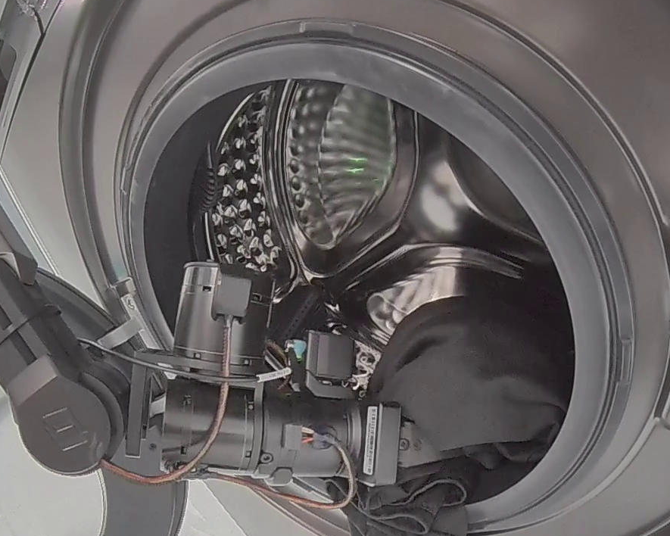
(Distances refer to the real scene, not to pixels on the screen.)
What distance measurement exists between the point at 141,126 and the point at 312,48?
118 millimetres

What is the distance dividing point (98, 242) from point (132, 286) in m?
0.05

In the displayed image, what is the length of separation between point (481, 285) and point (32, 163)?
46.5 cm

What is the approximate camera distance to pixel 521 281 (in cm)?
41.9

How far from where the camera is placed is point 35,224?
1.111 feet

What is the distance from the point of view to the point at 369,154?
1.526 ft

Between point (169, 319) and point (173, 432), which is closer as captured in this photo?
point (173, 432)

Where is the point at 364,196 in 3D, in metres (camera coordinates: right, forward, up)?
(0.036, 0.492, 0.088)

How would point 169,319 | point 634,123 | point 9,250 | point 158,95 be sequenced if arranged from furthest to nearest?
1. point 169,319
2. point 158,95
3. point 9,250
4. point 634,123

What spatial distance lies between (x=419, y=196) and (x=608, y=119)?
33.7 centimetres

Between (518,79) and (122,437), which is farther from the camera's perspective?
(122,437)

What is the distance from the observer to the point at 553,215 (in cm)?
12.8

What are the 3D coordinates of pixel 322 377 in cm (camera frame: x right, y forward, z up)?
(-0.7, 22.9, -6.5)

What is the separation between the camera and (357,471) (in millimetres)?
208

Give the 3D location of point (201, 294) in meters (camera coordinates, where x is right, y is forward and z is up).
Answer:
(-0.070, 0.200, -0.012)

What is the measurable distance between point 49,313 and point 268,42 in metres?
0.17

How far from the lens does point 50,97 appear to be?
233mm

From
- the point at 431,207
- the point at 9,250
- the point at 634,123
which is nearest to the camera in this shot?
the point at 634,123

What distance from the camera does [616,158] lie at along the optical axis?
113mm

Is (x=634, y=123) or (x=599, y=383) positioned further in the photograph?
(x=599, y=383)

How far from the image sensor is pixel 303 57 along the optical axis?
0.484 ft

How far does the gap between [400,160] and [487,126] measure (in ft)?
1.05

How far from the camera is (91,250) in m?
0.31
